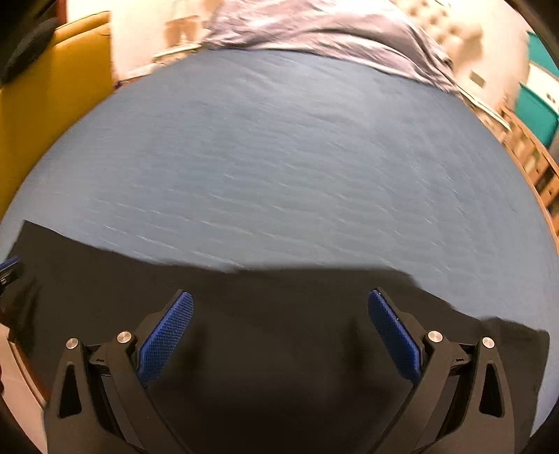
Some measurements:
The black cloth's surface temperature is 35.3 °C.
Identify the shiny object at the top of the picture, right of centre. It is a bunched-up piece of silvery-grey fabric.
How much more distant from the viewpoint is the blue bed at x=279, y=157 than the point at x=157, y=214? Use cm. Depth difference is 5.6 centimetres.
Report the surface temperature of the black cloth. The black cloth's surface temperature is 35.3 °C.
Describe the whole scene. A robot's gripper fingers with blue pads reach over a bed-like surface covered in smooth grey-blue fabric. A dark, rumpled cloth lies across the near part, and a shiny silvery-grey fabric is bunched up at the far end. Something yellow stands at the left, and a tan lattice and a teal object are at the right.
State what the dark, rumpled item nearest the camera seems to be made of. Soft black fabric.
